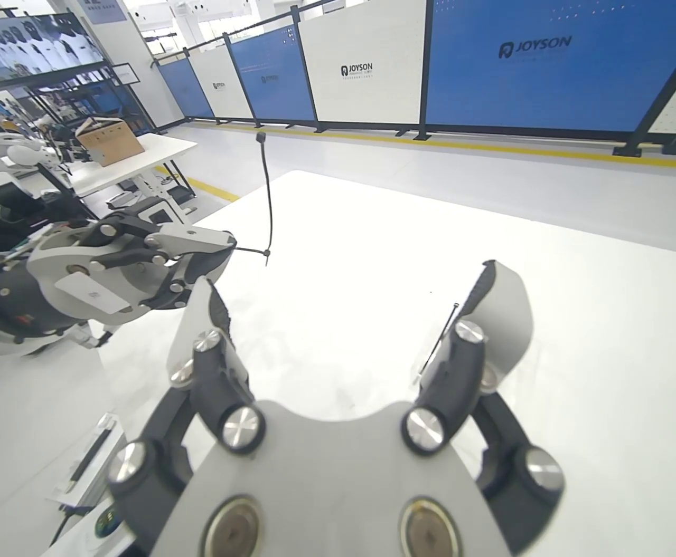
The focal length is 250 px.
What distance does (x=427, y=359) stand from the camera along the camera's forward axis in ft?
0.878

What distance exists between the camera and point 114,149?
130.6cm

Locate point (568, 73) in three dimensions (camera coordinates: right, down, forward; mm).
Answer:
(1490, -1266, 1546)

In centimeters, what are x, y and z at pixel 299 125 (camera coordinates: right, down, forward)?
(-55.5, -193.6, 324.3)

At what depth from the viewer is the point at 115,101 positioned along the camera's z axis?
12.249ft

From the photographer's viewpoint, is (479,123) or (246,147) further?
(246,147)

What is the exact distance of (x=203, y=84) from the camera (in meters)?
3.776

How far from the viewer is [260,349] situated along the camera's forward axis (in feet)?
1.029

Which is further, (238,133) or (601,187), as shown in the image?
(238,133)

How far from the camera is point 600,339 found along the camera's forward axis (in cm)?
24.9

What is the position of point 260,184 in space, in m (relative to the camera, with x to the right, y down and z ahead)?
(-0.738, -0.768, 2.202)

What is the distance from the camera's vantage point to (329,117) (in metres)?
2.808

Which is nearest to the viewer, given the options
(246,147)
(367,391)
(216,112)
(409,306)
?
(367,391)

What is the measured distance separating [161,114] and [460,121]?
5.347 meters

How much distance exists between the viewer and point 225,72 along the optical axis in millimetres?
3348

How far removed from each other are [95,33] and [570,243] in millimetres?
6376

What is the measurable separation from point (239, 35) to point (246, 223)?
3.808 metres

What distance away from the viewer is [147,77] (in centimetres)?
415.2

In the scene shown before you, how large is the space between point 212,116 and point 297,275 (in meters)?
5.105

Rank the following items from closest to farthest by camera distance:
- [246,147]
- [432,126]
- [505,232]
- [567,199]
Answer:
1. [505,232]
2. [567,199]
3. [432,126]
4. [246,147]

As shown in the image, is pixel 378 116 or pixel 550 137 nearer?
pixel 550 137

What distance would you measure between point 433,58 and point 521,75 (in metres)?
0.660
